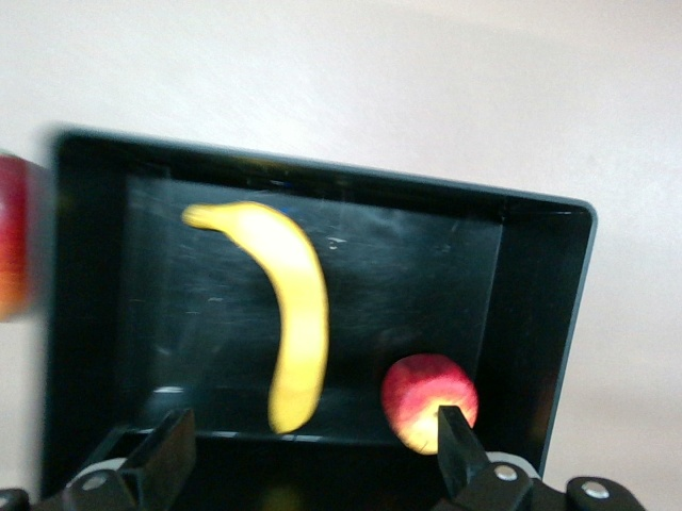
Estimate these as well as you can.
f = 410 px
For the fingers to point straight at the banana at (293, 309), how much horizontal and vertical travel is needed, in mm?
27 mm to the left and 14 mm up
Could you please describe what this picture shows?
A banana and a red and yellow apple lie in a dark rectangular tray on a pale surface, with black gripper fingers at the bottom and a blurry red and orange object at the left edge.
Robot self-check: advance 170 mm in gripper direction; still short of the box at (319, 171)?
nope
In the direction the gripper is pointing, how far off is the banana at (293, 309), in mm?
141 mm
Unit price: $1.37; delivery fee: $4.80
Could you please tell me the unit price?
The unit price is $1.37.
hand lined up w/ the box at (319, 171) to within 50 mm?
nope
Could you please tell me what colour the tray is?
Black
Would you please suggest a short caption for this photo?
Fruit in a dark tray
